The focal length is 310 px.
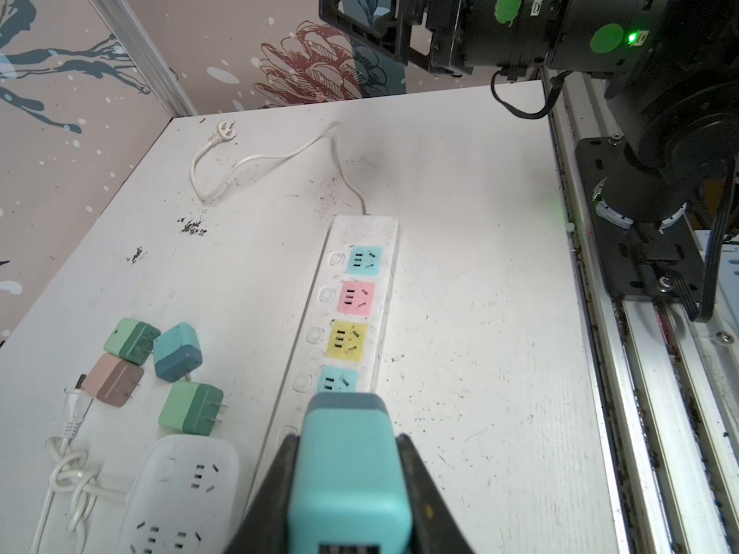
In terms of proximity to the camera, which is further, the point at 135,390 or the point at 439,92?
the point at 439,92

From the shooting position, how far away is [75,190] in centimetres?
50.1

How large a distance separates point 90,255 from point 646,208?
0.71 metres

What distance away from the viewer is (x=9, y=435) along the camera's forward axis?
1.079 feet

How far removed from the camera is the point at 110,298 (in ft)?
1.33

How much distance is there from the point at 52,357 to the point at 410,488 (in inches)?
20.49

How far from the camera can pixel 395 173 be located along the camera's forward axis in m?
0.43

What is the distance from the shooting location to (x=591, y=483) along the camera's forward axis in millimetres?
238

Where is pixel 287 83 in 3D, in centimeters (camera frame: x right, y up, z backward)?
(-16.4, 36.2, -60.3)

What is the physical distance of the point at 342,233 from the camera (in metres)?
0.35

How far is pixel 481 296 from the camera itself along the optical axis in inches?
12.65

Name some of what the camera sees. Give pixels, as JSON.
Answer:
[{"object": "teal plug", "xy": [348, 484]}]

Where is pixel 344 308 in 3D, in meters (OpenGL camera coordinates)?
(-0.026, -0.029, -0.305)

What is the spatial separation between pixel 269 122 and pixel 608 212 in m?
0.53

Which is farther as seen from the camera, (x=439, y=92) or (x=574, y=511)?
(x=439, y=92)

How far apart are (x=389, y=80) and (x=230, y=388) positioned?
0.55 metres

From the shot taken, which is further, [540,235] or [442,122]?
[442,122]

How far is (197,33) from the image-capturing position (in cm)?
54.3
